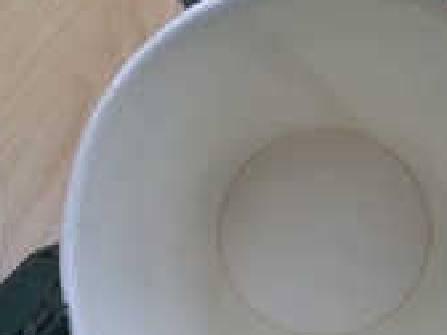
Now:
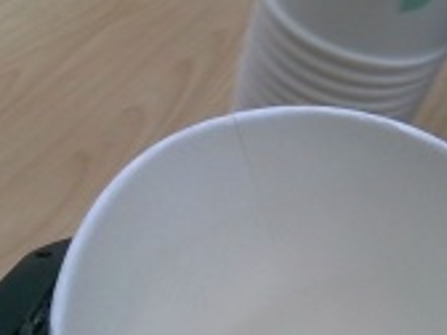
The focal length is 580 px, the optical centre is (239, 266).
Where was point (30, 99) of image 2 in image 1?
out of view
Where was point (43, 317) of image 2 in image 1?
on the gripper
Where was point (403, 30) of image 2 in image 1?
out of view
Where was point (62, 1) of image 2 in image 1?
out of view
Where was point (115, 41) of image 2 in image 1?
out of view
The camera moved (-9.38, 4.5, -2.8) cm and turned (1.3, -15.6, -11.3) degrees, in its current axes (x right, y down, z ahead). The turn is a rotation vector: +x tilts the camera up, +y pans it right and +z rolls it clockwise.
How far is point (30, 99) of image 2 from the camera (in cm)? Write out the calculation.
Same point in image 1: out of view, so can't triangulate
Depth by eye ≈ 28.6 cm
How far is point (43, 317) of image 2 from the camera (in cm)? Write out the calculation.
Same point in image 1: it moves with the camera, so can't triangulate
Depth by eye ≈ 7.7 cm
